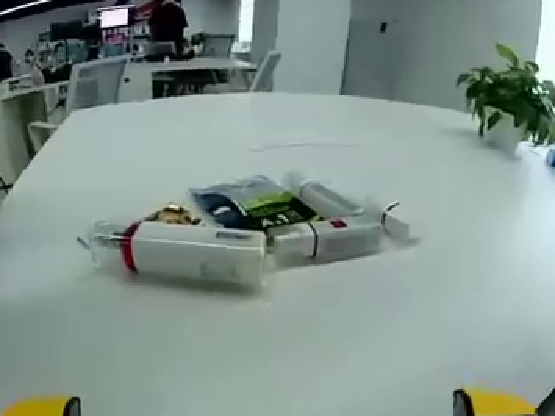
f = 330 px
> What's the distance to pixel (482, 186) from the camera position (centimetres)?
about 57.4 cm
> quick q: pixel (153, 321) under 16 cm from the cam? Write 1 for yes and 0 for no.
0
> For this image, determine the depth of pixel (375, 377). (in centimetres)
about 21.0 cm
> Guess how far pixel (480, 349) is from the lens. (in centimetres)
about 23.1 cm
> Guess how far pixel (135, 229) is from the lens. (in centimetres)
about 28.7 cm
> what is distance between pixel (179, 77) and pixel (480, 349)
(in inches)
about 136.5 in
